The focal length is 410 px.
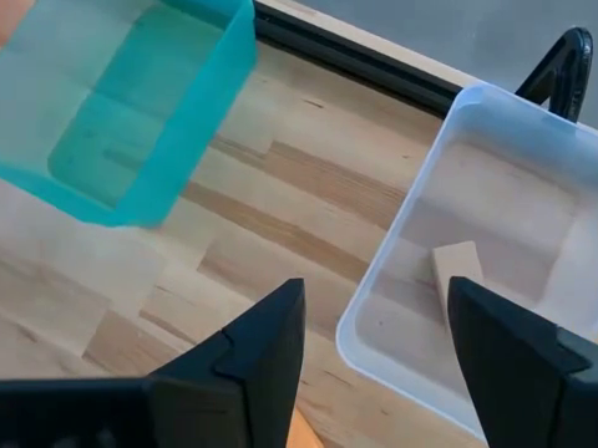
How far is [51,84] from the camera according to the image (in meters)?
0.33

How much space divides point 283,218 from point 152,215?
9.3 cm

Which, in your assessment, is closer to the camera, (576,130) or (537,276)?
(576,130)

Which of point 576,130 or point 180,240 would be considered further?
point 180,240

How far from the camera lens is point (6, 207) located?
0.34 m

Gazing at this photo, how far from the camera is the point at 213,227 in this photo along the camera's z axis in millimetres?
316

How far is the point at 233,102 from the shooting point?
12.96 inches

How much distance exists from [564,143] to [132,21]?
349 millimetres

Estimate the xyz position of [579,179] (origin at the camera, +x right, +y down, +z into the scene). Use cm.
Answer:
(20.3, -3.2, 27.0)

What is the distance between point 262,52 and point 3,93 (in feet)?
0.60

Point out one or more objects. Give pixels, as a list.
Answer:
- clear bin [522, 237]

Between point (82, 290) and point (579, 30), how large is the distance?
16.01 inches

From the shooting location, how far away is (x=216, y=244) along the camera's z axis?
0.31 m

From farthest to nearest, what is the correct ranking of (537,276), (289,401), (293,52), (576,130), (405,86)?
(293,52), (405,86), (537,276), (576,130), (289,401)

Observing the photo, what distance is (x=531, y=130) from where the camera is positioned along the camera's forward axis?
24.9 cm

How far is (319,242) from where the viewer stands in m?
0.30

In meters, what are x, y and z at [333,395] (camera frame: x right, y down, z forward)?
(0.025, 0.121, 0.283)

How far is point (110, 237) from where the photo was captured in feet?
1.06
